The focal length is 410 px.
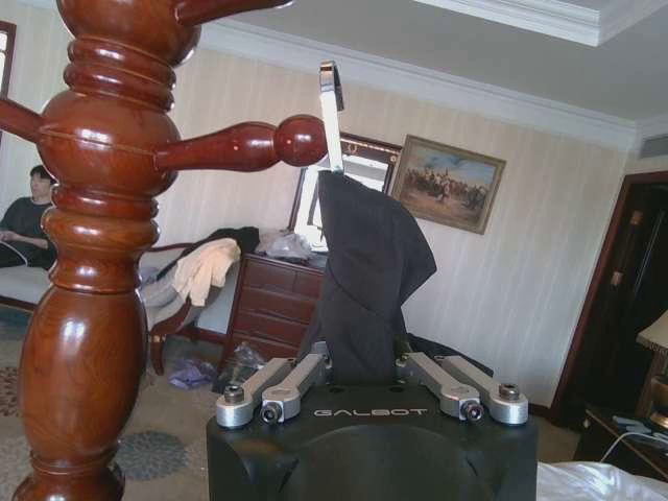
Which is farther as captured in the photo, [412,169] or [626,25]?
[412,169]

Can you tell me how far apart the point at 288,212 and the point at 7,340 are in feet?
6.832

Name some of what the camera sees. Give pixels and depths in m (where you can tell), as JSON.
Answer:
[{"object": "clothes hanger", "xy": [330, 114]}, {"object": "wooden coat stand", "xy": [99, 262], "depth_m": 0.275}]

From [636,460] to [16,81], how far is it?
4.740 m

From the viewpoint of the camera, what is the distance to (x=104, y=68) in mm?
254

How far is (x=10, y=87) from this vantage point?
3232mm

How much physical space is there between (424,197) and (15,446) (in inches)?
114.71

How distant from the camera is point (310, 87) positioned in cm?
321.8

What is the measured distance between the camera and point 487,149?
10.729 feet

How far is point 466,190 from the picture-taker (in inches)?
129.85

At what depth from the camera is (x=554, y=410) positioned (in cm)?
343.5

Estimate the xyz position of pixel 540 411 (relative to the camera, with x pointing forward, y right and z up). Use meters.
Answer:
(3.483, 1.736, -1.329)

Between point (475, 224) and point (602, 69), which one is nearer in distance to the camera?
point (602, 69)

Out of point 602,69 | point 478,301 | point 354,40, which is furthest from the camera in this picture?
point 478,301

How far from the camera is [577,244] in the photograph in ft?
11.032

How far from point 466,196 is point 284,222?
1.476 metres

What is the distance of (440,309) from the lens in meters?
3.437

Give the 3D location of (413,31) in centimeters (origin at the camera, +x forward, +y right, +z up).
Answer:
(259.5, 49.1, 142.6)
